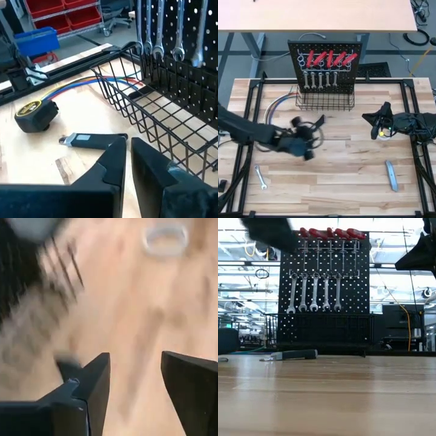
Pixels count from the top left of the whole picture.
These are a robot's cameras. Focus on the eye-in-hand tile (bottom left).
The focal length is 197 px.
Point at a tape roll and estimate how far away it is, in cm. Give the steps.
Pixel: (166, 237)
Edges: (143, 239), (188, 239)
Apparent span = 188 - 143 = 45 px
Physical span ≈ 9.9 cm
Distance = focal length * physical span / apparent span = 197 * 9.9 / 45 = 43.3 cm
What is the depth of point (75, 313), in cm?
39.3
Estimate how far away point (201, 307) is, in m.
0.35
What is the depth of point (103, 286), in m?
0.42
